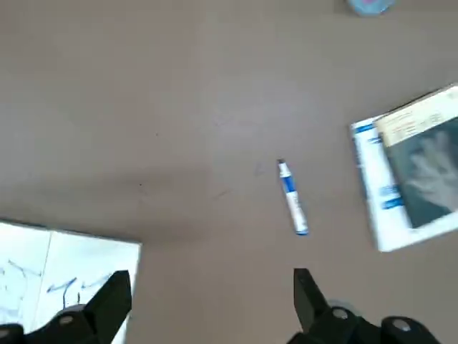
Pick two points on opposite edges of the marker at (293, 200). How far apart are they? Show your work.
Real span: about 13.7 cm
Endpoints: (281, 159), (303, 234)
Span in the image = sqrt((303 - 281)^2 + (234 - 159)^2) = 78 px
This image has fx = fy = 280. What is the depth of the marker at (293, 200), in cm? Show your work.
Depth = focal length * real span / span in the image = 280 * 13.7 / 78 = 49.2 cm
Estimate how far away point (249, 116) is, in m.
0.461
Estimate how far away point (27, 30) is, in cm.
41.5
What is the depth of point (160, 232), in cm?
46.2
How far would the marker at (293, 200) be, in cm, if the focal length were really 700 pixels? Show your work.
Depth = focal length * real span / span in the image = 700 * 13.7 / 78 = 122.9 cm
